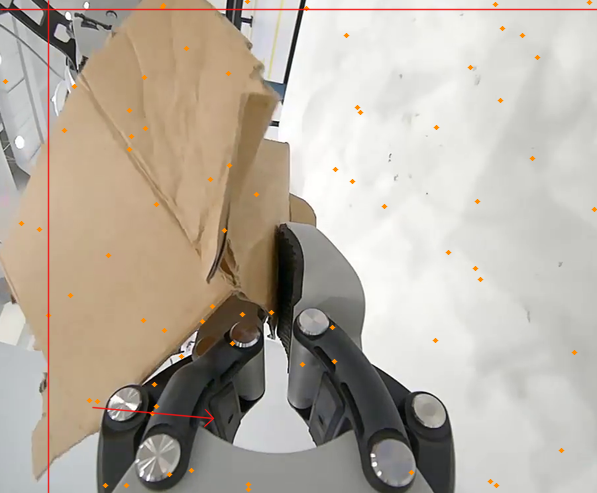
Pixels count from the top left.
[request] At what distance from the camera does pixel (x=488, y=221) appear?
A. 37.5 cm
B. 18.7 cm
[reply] B. 18.7 cm
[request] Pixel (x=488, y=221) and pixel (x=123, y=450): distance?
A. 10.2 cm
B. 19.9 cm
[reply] B. 19.9 cm
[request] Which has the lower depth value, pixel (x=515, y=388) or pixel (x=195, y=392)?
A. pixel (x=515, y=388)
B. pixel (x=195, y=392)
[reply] B. pixel (x=195, y=392)
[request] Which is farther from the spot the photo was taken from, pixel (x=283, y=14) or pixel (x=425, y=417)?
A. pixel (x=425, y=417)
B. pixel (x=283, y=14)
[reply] B. pixel (x=283, y=14)
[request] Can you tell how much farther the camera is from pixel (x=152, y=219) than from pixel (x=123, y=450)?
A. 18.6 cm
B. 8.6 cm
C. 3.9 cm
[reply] C. 3.9 cm
